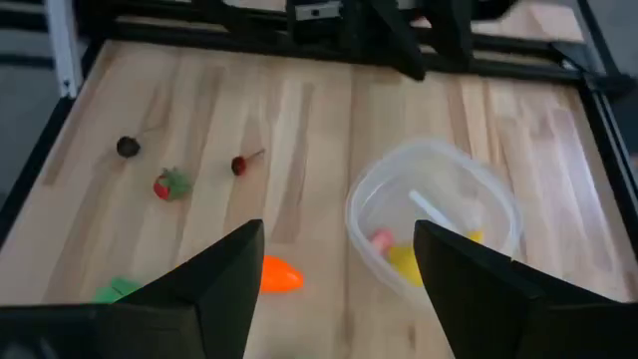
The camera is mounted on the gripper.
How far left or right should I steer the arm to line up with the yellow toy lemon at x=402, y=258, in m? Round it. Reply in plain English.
For the fingers to line up with the yellow toy lemon at x=402, y=258, the hand should shift 0.07 m right.
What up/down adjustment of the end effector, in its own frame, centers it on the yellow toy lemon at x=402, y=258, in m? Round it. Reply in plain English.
For the arm to point straight at the yellow toy lemon at x=402, y=258, its up/down shift in the tool frame is 0.13 m down.
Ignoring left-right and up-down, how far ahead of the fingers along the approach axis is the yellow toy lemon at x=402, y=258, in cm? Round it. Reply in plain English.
The gripper's remaining advance to be level with the yellow toy lemon at x=402, y=258 is 18 cm.
